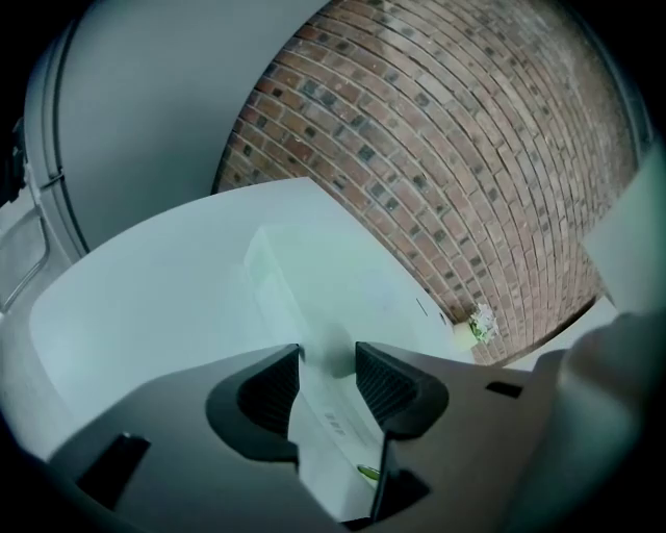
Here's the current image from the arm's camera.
closer one (the spot at (335, 336), the spot at (220, 145))	The spot at (335, 336).
camera distance difference the spot at (455, 318) vs the spot at (300, 167)	6.9 inches.
estimated 3D distance, the spot at (220, 145) to the spot at (455, 318)	48.4 inches.
lens-to-spot at (398, 158) distance	15.3 inches.
